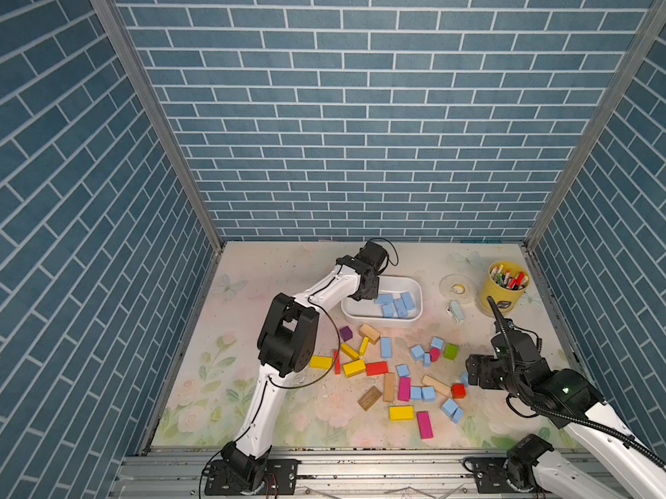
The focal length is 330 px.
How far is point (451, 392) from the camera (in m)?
0.882
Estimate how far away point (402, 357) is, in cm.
94.6
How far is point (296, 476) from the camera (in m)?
0.749
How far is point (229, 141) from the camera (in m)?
0.963
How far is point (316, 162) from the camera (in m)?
1.013
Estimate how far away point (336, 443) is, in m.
0.801
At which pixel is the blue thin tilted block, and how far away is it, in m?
(402, 311), 1.031 m
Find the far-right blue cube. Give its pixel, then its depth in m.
(388, 310), 1.029 m
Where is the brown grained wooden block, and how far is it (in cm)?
(366, 402), 85.1 cm
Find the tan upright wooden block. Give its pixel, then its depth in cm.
(389, 384), 88.8 cm
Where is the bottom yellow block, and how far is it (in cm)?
(396, 413), 84.2 cm
